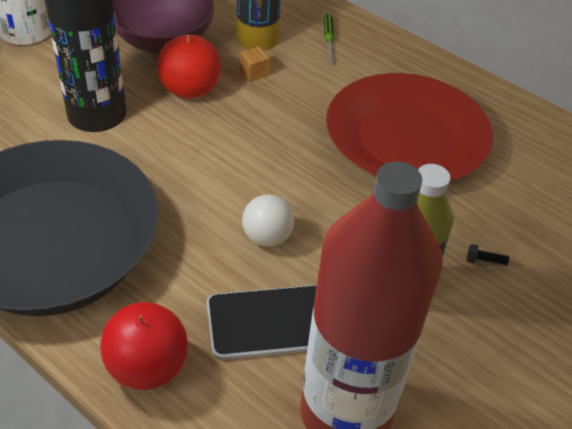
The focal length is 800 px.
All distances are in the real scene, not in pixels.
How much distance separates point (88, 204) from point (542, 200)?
1.745 feet

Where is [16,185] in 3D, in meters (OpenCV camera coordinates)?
(-0.312, -0.034, 0.918)

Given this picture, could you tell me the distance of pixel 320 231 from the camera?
90.9 centimetres

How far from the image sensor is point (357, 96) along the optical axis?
41.25 inches

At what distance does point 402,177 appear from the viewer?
53.1 cm

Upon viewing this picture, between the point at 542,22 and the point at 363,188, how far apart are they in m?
2.040

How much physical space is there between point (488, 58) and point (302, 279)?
1927 mm

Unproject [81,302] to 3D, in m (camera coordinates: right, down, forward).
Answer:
(-0.203, 0.087, 0.790)

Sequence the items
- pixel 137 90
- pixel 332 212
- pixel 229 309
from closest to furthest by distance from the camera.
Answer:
pixel 229 309 < pixel 332 212 < pixel 137 90

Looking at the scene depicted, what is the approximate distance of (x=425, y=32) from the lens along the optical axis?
2.670 m

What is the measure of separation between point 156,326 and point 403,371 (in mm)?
225

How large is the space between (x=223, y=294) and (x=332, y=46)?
46.8cm

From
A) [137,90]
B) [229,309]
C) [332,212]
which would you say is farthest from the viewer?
[137,90]

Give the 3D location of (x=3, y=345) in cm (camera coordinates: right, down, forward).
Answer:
(-63.3, 29.3, 177.7)

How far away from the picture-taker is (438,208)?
0.749m

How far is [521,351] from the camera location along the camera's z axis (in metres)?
0.817

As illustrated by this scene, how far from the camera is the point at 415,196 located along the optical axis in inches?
20.80

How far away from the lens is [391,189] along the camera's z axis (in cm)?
52.3

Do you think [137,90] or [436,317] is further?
[137,90]

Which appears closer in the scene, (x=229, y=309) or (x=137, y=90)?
(x=229, y=309)

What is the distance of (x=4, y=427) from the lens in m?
1.646

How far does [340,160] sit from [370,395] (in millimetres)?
396
